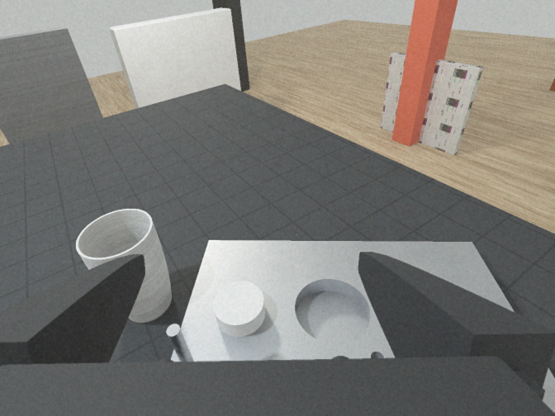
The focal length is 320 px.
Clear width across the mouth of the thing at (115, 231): 44 millimetres
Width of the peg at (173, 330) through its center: 7 millimetres
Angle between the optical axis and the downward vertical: 51°
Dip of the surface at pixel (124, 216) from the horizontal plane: 90°
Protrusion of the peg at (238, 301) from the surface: 13 millimetres
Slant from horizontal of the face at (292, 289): 0°
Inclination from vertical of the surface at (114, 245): 2°
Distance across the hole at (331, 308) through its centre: 47 millimetres
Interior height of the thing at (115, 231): 68 millimetres
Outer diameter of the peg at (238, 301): 32 millimetres
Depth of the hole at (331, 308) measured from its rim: 13 millimetres
